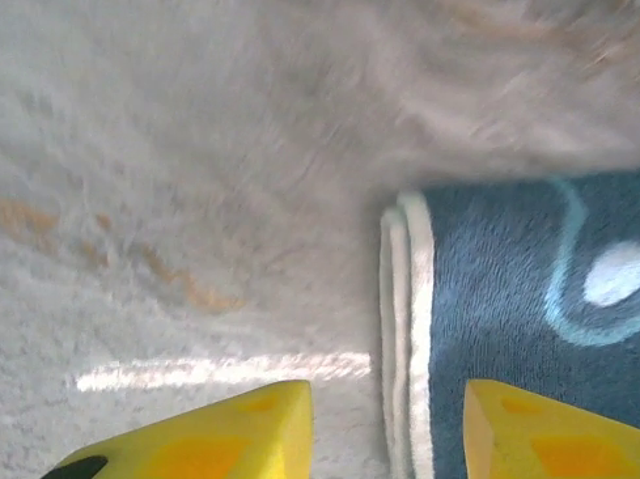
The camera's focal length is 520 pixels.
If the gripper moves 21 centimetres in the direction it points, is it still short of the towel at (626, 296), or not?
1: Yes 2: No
2

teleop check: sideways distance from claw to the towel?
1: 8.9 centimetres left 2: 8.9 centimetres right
2

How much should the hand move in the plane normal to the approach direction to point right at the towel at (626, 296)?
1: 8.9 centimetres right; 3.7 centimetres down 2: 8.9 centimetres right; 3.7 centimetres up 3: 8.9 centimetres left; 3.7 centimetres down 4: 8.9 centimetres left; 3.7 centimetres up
1

